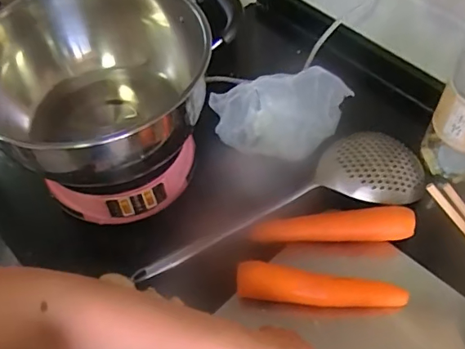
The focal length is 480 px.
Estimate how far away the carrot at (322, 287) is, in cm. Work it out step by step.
Edge pixels: (236, 277), (405, 306)
Real size: about 19.3 cm
Size in pixels = sqrt((405 - 236)^2 + (306 - 277)^2) = 171 px
Depth = focal length * real size / size in pixels = 480 * 19.3 / 171 = 54.2 cm
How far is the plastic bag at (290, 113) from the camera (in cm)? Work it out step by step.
Edge pixels: (218, 120), (354, 93)
Real size: about 18.9 cm
Size in pixels = sqrt((354 - 218)^2 + (120 - 93)^2) = 139 px
Depth = focal length * real size / size in pixels = 480 * 18.9 / 139 = 65.3 cm
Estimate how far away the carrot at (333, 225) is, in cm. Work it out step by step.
Edge pixels: (254, 227), (416, 224)
Real size: about 19.8 cm
Size in pixels = sqrt((416 - 254)^2 + (227 - 224)^2) = 162 px
Depth = focal length * real size / size in pixels = 480 * 19.8 / 162 = 58.7 cm
